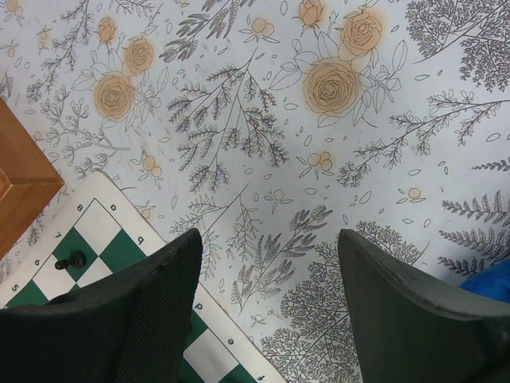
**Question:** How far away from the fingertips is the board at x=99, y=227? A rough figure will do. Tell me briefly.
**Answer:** 8 inches in a straight line.

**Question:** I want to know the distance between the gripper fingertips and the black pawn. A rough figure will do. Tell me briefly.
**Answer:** That's about 9 inches.

